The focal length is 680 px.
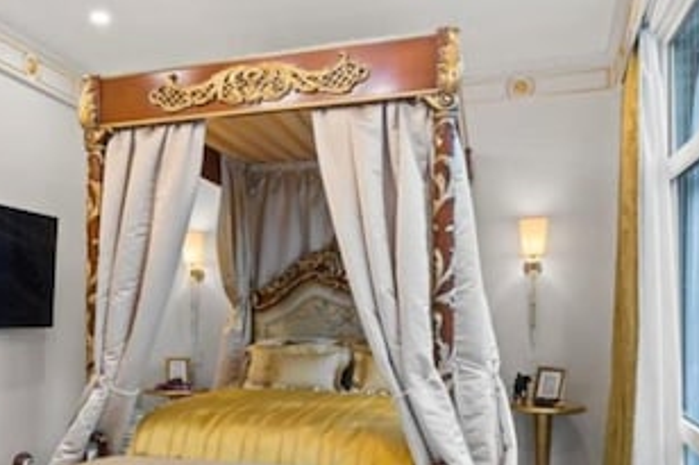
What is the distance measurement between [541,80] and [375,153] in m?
2.62

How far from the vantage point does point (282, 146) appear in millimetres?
4178

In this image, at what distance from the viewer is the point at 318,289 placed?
4.73m

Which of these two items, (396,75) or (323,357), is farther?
(323,357)

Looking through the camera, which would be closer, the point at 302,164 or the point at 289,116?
the point at 289,116

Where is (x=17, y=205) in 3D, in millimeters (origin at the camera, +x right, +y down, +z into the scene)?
(-2059, -178, 3934)

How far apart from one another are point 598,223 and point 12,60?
3.91 metres

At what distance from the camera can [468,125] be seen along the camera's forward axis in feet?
16.9

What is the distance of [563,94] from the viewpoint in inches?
197

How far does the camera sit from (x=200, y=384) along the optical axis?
5.01 m

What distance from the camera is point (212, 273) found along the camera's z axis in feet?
17.0

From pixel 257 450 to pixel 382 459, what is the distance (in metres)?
0.54

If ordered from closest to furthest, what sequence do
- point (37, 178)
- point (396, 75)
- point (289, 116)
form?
1. point (396, 75)
2. point (289, 116)
3. point (37, 178)

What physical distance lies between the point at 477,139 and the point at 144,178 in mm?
2834

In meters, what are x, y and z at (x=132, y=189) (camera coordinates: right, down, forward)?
(-0.96, -0.19, 2.90)

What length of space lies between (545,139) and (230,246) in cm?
226

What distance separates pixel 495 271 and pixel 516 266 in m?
0.13

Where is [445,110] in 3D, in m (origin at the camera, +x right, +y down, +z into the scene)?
(0.35, -0.46, 2.77)

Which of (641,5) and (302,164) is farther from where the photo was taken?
(302,164)

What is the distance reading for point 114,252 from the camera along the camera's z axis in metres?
2.90

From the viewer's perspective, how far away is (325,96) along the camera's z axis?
284cm

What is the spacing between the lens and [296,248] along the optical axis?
15.8 ft

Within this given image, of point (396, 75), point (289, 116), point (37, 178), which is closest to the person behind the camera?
point (396, 75)
